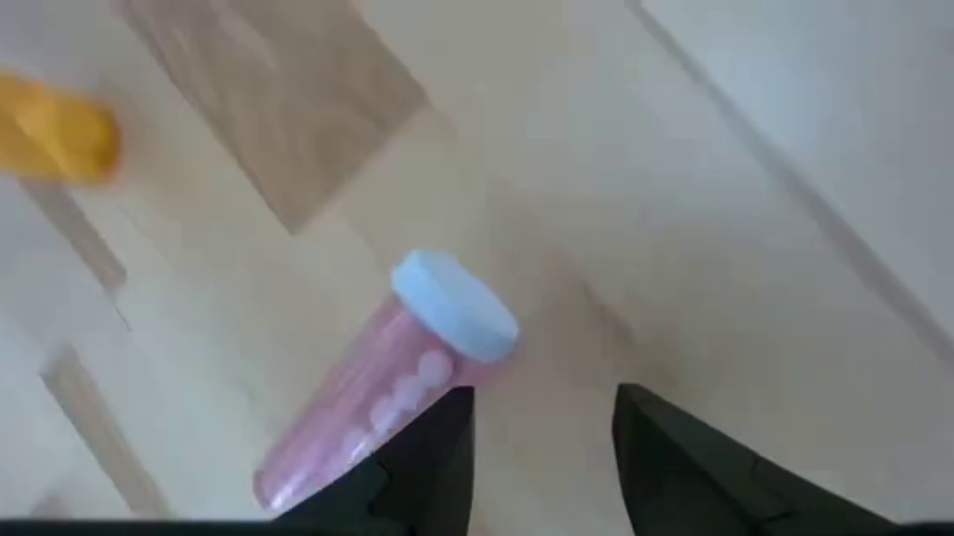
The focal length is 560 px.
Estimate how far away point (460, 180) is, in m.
0.119
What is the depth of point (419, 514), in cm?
6.1
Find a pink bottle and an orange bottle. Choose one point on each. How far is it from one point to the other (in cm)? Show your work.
Pink bottle: pixel (438, 338), depth: about 11.5 cm
Orange bottle: pixel (14, 127), depth: about 12.6 cm
Offset in the image plane: about 10.9 cm
Depth offset = 12.6 - 11.5 = 1.1 cm
Straight-line distance = sqrt(offset in the image plane^2 + depth offset^2) = sqrt(10.9^2 + 1.1^2) = 11.0 cm
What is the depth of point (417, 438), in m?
0.080
